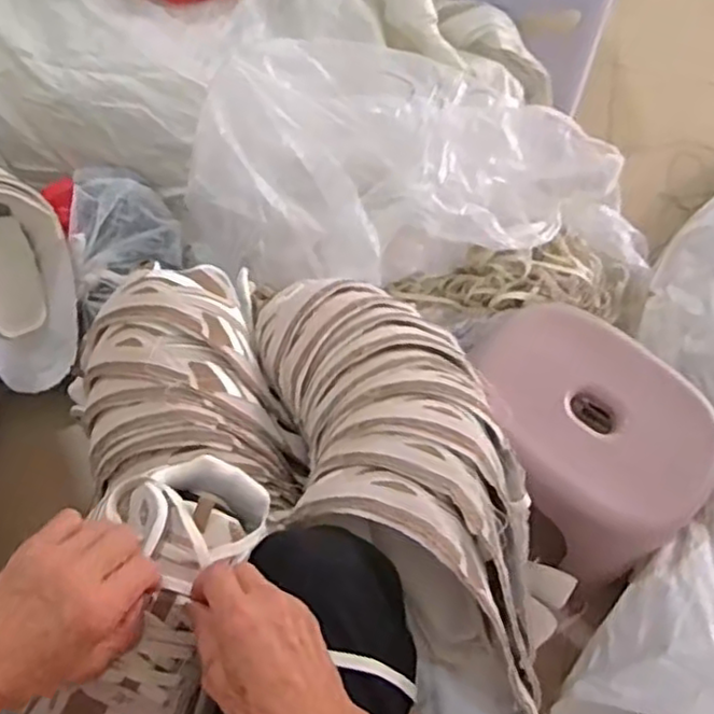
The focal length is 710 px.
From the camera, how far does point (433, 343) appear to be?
2.142 ft

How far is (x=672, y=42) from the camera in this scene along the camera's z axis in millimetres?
1381

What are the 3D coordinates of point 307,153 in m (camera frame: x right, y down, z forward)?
(-0.059, -0.227, 0.819)

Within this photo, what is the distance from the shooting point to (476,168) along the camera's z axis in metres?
0.845

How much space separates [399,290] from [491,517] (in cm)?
47.8

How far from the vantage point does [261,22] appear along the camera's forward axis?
99.1 cm

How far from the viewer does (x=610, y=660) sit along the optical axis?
74.7cm

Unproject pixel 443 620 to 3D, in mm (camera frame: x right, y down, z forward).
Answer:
(69, 215, 575)

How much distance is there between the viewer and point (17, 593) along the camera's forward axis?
0.355m

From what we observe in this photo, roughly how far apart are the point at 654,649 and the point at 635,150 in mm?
820

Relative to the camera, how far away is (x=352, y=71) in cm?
88.9

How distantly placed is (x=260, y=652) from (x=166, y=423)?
0.276 m

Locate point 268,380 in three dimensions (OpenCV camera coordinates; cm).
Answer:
(-8.6, 2.4, 67.8)

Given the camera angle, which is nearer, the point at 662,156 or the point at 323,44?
the point at 323,44

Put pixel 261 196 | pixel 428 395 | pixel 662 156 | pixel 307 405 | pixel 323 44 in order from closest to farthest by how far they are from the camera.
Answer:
pixel 428 395
pixel 307 405
pixel 261 196
pixel 323 44
pixel 662 156

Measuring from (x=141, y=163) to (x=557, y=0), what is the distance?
1.994ft

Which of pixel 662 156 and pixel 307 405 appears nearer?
pixel 307 405

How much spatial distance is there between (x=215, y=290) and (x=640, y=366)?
0.455m

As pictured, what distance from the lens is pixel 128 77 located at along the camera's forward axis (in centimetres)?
91.8

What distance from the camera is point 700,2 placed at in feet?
4.633

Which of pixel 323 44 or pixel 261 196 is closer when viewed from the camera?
pixel 261 196

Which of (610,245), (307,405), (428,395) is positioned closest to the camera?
(428,395)
